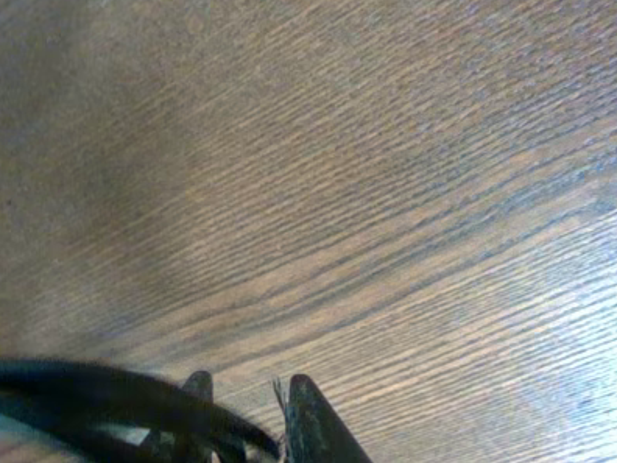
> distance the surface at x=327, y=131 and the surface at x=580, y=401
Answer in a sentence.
The straight-line distance between the surface at x=327, y=131 and the surface at x=580, y=401 is 0.120 meters.
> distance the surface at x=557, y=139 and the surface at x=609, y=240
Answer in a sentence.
As the crow flies, the surface at x=557, y=139 to the surface at x=609, y=240 is 0.035 meters.
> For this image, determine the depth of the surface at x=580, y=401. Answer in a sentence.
The distance between the lens and the surface at x=580, y=401 is 0.174 meters.
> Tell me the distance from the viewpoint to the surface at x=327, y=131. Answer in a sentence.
The camera sees the surface at x=327, y=131 at a depth of 0.178 meters.
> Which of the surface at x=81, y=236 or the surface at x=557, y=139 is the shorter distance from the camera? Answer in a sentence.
Comparing the surface at x=81, y=236 and the surface at x=557, y=139, the smaller distance from the camera belongs to the surface at x=557, y=139.
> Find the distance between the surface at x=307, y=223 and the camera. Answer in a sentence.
The surface at x=307, y=223 has a depth from the camera of 0.182 meters.
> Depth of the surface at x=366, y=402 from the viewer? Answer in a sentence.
From the lens, the surface at x=366, y=402 is about 0.185 meters away.
